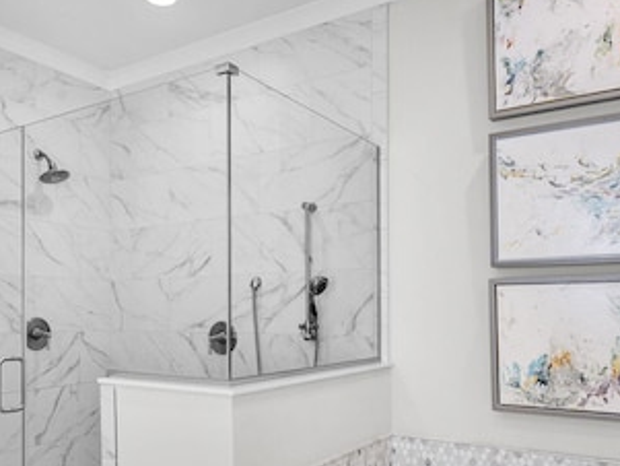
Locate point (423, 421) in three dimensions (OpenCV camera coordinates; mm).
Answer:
(465, 793, 2633)

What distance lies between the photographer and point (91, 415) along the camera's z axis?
7.10 feet

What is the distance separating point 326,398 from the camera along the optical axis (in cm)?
225

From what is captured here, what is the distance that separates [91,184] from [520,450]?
74.4 inches

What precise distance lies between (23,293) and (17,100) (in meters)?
1.27

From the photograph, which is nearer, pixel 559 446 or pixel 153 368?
pixel 153 368

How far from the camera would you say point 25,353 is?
2.39 meters

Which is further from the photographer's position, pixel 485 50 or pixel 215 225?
pixel 485 50

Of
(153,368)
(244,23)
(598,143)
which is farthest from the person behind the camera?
(244,23)

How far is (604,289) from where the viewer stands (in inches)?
90.8

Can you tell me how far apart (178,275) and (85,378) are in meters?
0.59

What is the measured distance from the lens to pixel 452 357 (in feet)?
8.52

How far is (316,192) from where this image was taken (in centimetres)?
250

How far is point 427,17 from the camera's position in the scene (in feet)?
9.22

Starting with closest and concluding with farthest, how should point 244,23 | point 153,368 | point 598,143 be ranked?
point 153,368
point 598,143
point 244,23

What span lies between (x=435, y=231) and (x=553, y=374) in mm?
709

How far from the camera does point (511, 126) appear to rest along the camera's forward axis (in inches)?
101

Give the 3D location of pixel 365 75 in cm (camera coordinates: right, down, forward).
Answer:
(23, -67, 293)

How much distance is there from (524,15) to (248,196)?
4.15 ft

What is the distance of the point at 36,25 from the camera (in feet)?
10.3

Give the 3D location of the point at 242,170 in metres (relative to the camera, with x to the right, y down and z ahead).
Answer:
(-0.23, -0.20, 2.08)

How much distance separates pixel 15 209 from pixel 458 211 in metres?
1.79
